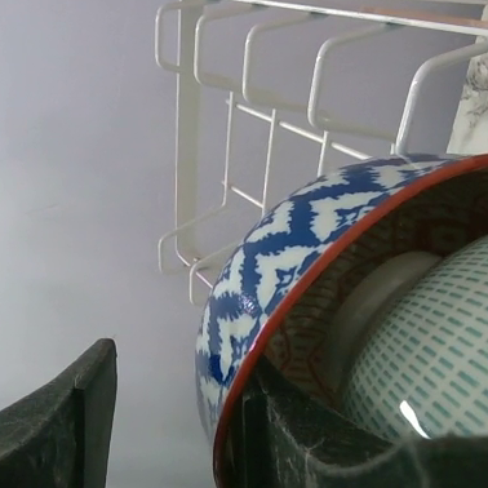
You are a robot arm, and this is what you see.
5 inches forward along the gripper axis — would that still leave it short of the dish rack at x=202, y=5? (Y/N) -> Y
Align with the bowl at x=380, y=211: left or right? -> right
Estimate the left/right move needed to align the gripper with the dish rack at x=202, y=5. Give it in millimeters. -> right: 13
